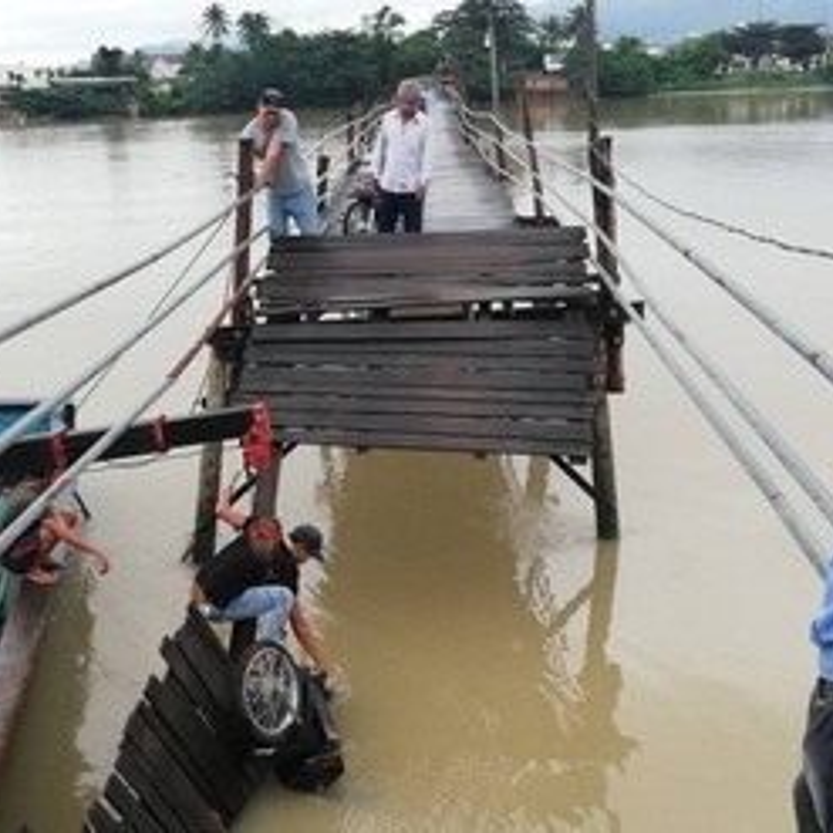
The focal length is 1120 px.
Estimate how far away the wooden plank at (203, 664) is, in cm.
441.0
